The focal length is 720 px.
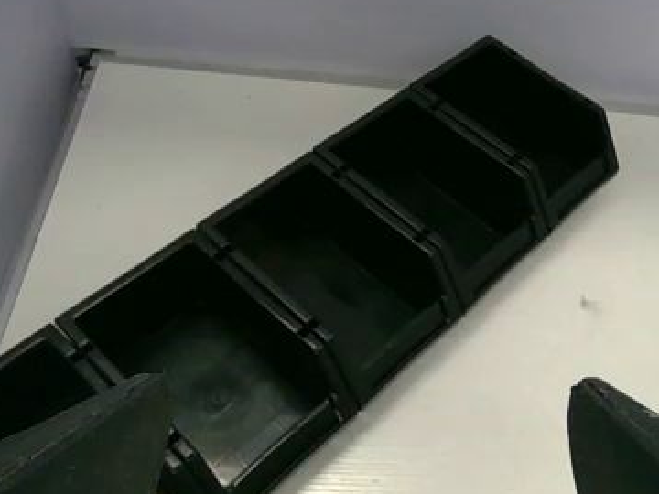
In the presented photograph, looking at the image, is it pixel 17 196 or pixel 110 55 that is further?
pixel 110 55

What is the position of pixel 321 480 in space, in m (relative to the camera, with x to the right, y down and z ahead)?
(-0.006, 0.169, 0.509)

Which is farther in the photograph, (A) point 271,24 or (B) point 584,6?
(A) point 271,24

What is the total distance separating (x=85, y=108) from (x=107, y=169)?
86mm

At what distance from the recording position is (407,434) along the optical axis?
532 millimetres

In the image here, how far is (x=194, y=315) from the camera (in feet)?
1.933

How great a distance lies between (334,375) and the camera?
1.627 ft

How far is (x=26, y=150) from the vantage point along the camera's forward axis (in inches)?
26.81

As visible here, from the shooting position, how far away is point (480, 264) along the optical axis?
57.6 centimetres

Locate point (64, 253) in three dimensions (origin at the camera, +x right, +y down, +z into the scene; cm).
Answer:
(-22.3, 0.7, 62.7)

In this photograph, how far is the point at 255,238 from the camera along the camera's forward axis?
0.600 metres

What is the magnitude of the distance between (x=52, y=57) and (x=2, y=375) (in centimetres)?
37.6

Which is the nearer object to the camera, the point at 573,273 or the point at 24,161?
the point at 573,273

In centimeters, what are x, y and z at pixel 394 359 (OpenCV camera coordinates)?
(5.0, 8.5, 53.4)

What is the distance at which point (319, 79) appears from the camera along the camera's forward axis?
780 mm

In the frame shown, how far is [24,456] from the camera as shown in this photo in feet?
0.325

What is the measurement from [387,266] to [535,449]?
0.188 metres

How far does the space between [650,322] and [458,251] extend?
180mm

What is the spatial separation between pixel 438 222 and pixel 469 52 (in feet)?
0.549

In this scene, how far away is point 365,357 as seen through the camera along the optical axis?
567 millimetres

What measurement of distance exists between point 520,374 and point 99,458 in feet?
1.629

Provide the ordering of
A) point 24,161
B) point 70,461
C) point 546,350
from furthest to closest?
1. point 24,161
2. point 546,350
3. point 70,461

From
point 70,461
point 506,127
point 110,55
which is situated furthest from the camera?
point 110,55
